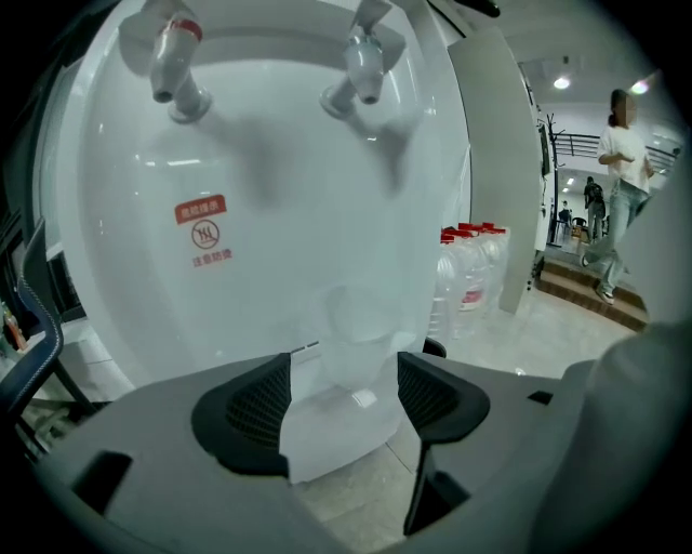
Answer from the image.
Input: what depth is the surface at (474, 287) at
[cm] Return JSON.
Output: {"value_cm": 56.5}
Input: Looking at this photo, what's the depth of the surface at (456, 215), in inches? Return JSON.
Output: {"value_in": 37.0}
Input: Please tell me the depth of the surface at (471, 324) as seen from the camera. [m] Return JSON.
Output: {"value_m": 0.675}
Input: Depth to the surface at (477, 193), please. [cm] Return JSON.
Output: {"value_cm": 78.7}
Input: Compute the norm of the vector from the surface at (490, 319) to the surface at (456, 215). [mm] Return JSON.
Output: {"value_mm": 687}
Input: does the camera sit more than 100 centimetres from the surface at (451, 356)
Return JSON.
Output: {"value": false}
